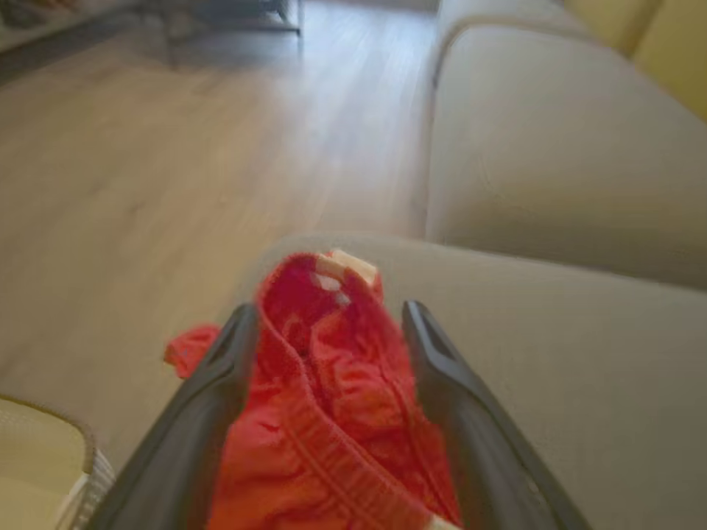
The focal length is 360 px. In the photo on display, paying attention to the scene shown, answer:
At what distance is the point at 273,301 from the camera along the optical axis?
0.200m

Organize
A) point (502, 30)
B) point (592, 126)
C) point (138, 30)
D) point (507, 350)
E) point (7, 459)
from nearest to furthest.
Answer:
point (507, 350)
point (7, 459)
point (592, 126)
point (502, 30)
point (138, 30)

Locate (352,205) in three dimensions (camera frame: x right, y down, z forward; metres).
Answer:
(-0.003, -0.177, 1.090)

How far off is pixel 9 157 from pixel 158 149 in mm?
474

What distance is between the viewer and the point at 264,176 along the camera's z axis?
1156 mm

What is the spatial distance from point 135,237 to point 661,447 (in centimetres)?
103.8

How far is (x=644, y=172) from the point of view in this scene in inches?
23.25

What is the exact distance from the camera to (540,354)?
29.8cm

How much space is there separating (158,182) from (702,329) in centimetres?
121.6

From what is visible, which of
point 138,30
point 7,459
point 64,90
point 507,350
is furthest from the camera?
point 138,30

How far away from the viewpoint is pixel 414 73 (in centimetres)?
198.8

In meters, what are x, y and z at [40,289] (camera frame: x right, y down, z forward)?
(-0.706, 0.054, 0.747)

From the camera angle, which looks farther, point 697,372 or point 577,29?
point 577,29

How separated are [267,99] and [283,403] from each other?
1654 mm

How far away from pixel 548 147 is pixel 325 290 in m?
0.567

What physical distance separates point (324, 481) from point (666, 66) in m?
1.512

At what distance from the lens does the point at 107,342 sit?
2.260 feet

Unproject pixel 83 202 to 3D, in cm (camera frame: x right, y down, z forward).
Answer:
(-76.5, -17.9, 96.6)

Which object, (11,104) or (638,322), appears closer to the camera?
(638,322)

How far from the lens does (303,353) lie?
185 millimetres

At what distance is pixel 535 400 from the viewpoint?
266mm

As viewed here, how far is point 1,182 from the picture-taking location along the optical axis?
3.236 feet

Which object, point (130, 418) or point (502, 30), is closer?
point (130, 418)
